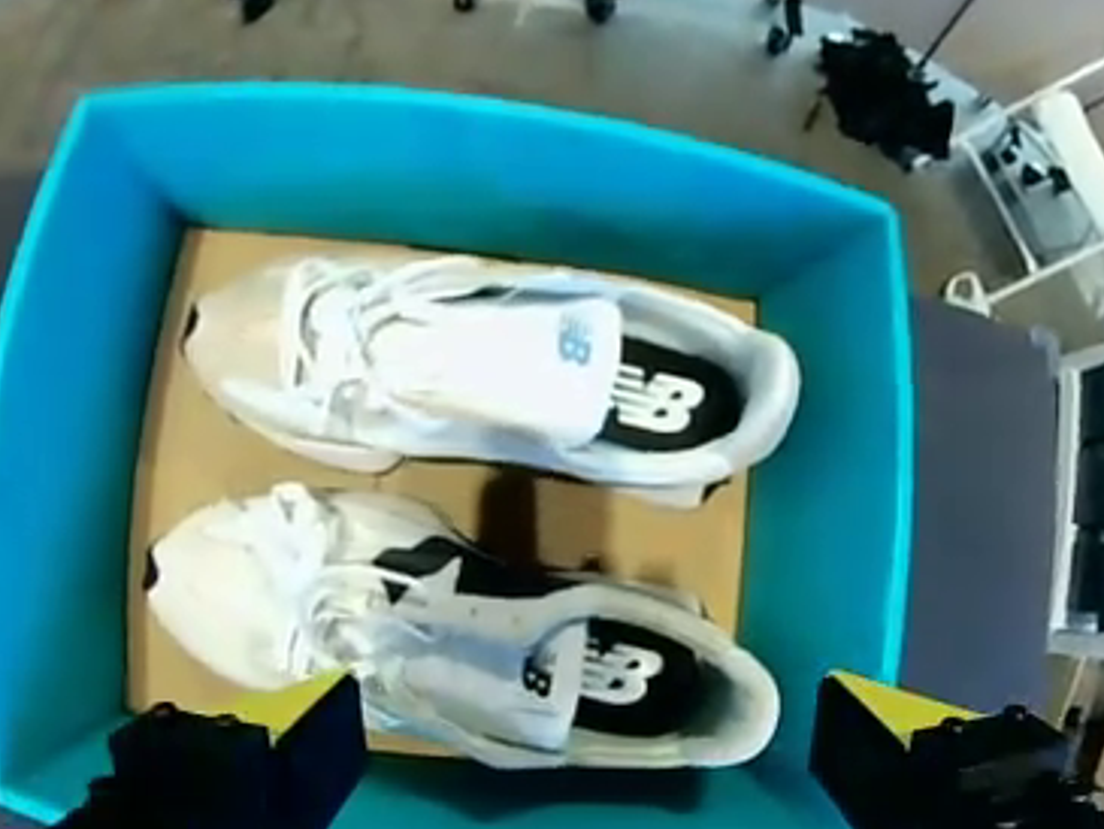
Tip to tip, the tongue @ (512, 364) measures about nine centimetres.
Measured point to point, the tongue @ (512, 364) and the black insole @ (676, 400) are ten centimetres apart.
